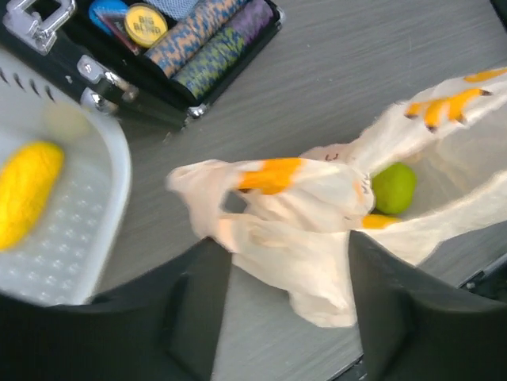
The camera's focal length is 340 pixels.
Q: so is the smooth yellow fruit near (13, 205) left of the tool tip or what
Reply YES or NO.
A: YES
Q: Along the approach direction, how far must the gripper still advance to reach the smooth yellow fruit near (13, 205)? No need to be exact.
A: 12 cm.
